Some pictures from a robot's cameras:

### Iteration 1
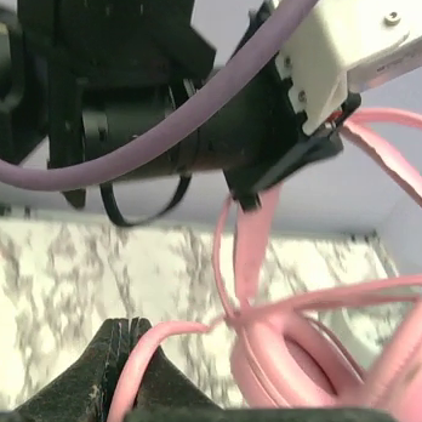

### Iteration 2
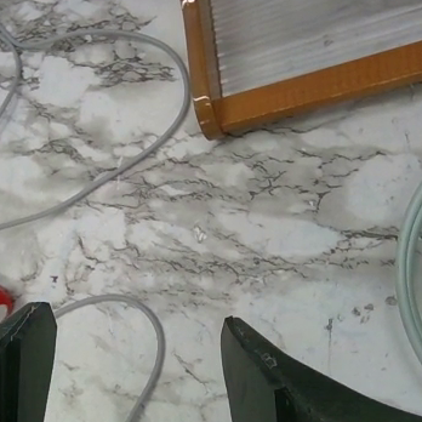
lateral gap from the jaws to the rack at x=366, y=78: Right by 126 millimetres.
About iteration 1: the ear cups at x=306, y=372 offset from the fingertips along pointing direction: 73 millimetres.
